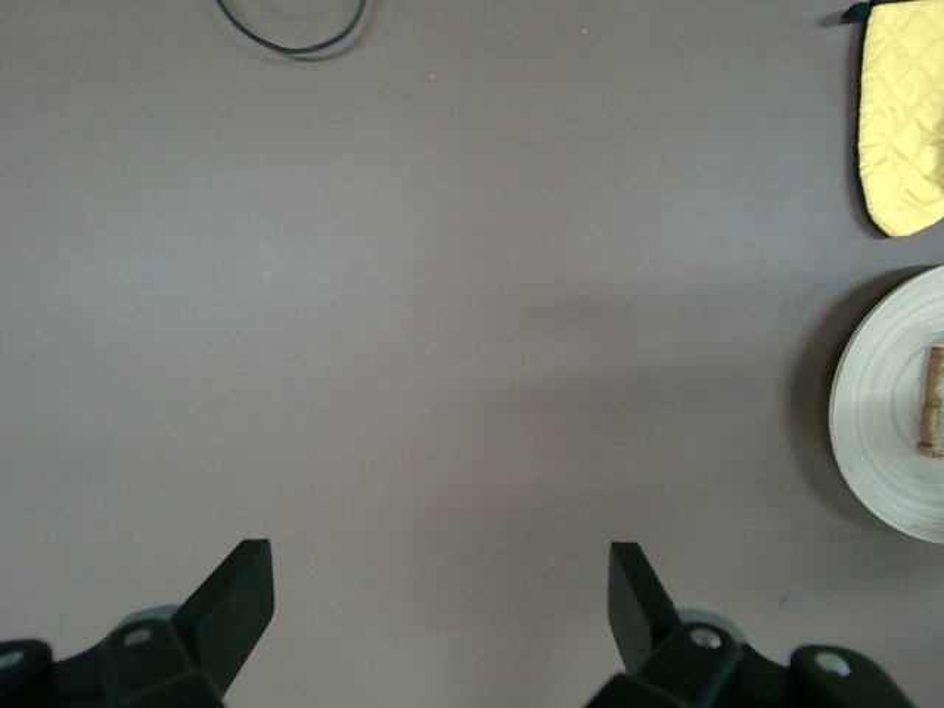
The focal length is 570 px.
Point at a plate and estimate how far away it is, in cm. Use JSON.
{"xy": [876, 398], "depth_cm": 60.7}
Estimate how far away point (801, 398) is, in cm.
62.2
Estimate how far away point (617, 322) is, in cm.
59.7
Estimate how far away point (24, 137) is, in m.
0.539
